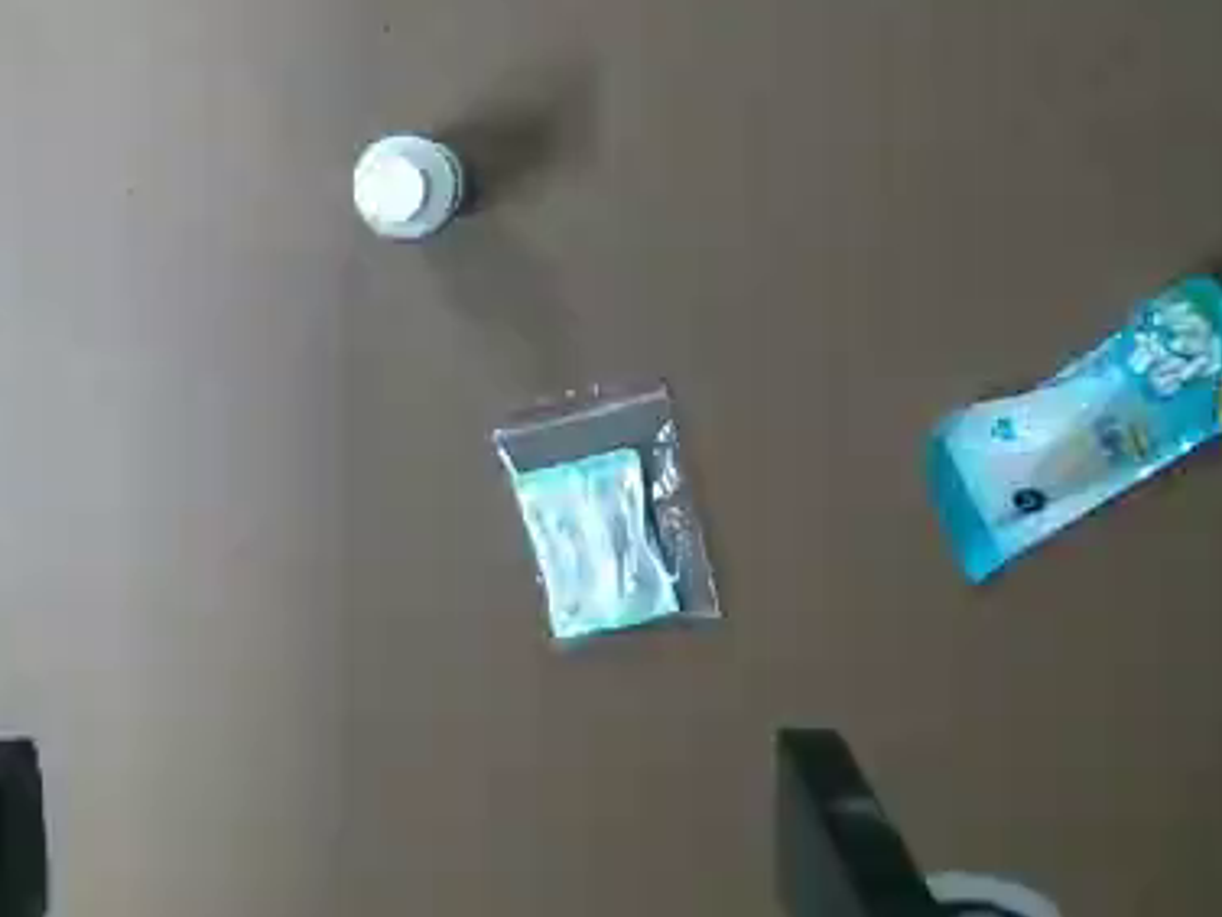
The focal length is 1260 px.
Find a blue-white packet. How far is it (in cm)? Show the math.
Location: (1022, 463)
Endpoints: (1064, 368), (1129, 484)
Span in the image = sqrt((1129 - 1064)**2 + (484 - 368)**2) = 133 px
Real span ~ 6.5 cm
Distance from the camera = focal length * real span / span in the image = 1260 * 6.5 / 133 = 61.6 cm
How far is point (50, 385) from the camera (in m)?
0.651
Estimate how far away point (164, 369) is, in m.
0.646
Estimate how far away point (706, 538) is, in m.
0.635
